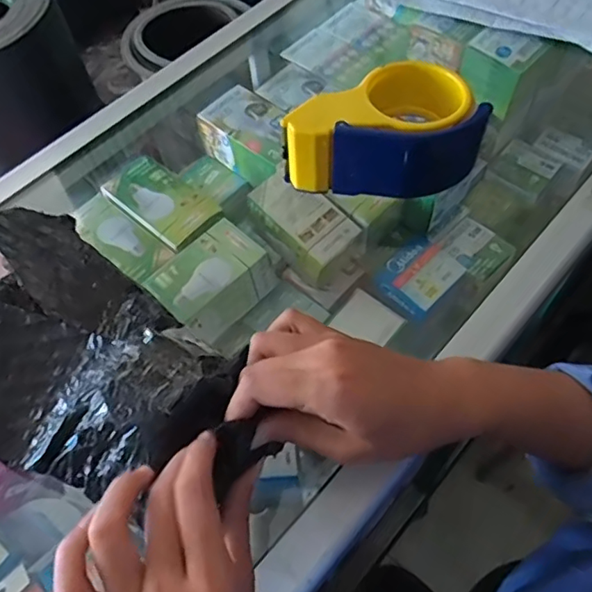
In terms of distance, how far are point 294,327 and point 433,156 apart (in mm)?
171

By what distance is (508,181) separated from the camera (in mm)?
597

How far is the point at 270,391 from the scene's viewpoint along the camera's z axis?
260mm

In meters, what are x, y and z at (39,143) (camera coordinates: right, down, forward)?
(-0.390, -0.232, 0.843)

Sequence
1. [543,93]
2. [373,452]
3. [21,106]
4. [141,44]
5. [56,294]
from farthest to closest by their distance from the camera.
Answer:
[21,106] > [141,44] > [543,93] > [56,294] > [373,452]

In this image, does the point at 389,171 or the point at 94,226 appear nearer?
the point at 389,171

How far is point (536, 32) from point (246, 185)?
31.6cm

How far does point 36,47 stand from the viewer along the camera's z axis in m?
0.735

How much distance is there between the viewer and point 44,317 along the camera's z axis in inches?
12.20

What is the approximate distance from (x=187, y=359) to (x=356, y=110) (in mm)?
218

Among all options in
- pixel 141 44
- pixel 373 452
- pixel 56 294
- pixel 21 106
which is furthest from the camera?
pixel 21 106

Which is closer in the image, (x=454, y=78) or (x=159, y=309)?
(x=159, y=309)

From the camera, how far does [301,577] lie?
29.4 centimetres

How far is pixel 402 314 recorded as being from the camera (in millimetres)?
523

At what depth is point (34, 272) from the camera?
329 mm

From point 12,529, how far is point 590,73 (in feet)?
2.442

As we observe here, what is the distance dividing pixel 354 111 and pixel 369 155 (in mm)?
33

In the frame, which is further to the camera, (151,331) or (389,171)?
(389,171)

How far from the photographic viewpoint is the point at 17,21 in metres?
0.722

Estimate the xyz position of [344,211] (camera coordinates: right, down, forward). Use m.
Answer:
(0.045, -0.078, 0.512)

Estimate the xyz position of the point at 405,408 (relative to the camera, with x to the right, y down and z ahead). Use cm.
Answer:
(5.2, 5.3, 26.3)

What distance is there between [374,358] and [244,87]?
1.417 ft

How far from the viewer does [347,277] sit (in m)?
0.546
